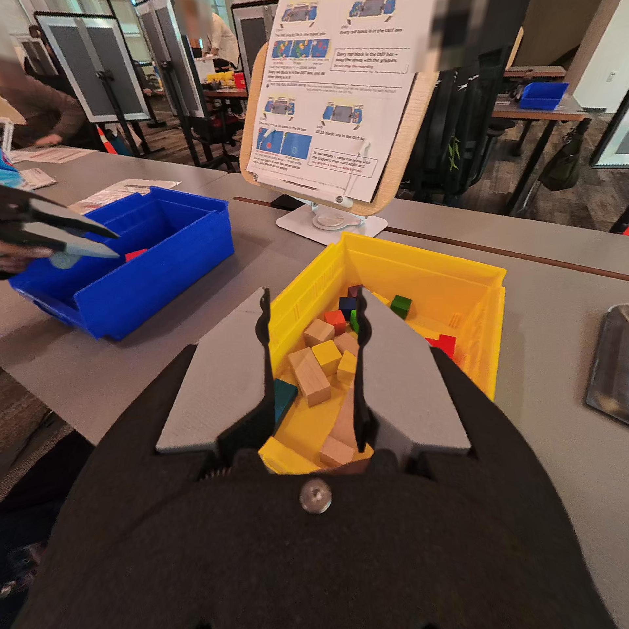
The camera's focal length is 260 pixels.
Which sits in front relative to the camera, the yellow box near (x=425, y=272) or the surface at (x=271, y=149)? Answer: The yellow box near (x=425, y=272)
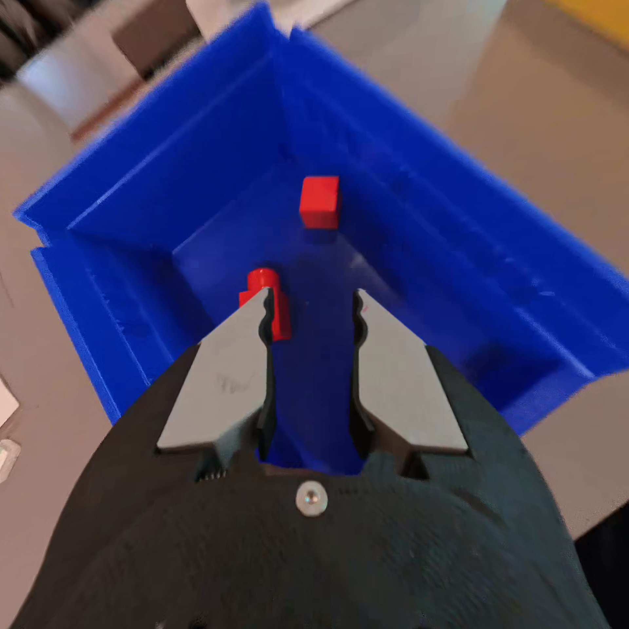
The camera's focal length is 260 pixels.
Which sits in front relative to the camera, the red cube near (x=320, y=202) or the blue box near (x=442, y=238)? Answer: The blue box
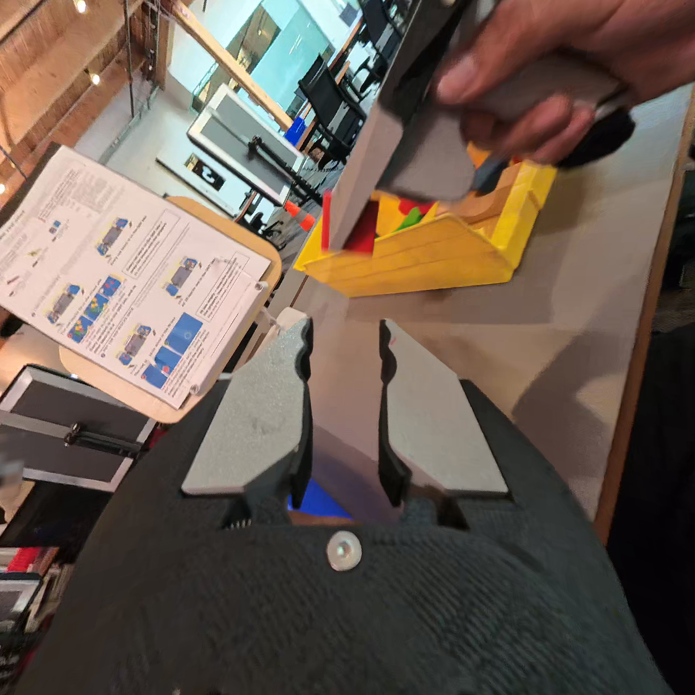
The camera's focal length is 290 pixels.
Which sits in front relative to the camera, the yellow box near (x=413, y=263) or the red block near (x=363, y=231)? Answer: The red block
